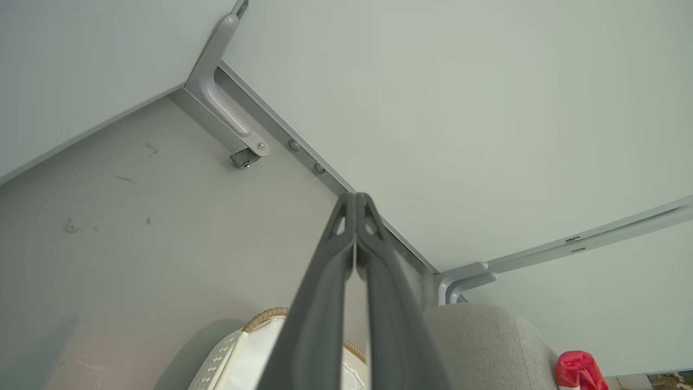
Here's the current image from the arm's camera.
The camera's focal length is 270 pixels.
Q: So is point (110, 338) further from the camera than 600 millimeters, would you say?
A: No
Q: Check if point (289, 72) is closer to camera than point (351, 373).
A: No
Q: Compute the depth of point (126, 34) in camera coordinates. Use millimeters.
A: 267 millimeters
